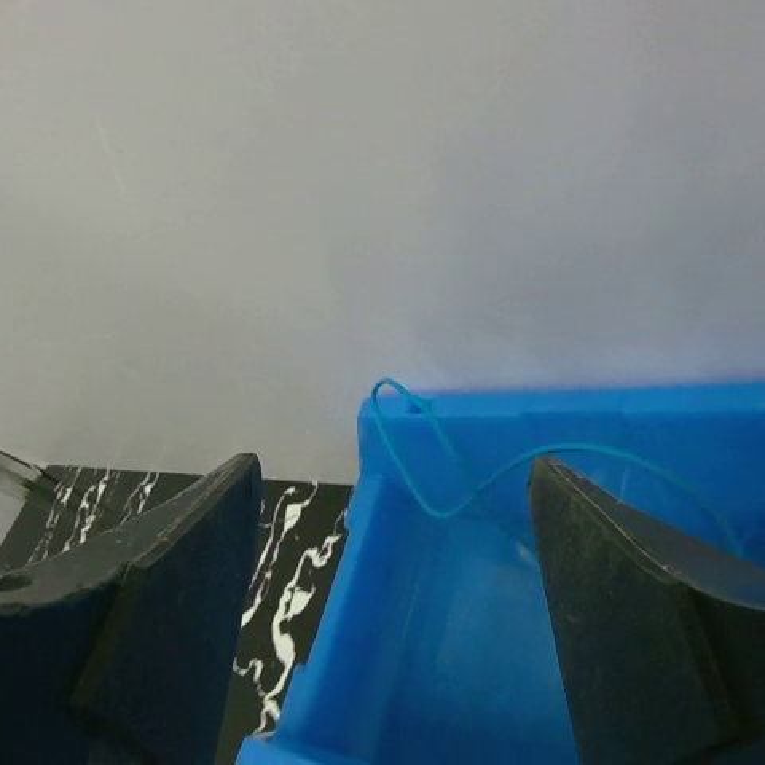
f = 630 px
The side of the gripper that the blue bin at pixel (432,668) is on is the right.
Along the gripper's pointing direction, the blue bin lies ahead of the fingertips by 1.3 centimeters.
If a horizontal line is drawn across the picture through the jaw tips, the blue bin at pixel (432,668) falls below it.
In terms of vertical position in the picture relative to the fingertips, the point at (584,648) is further down.
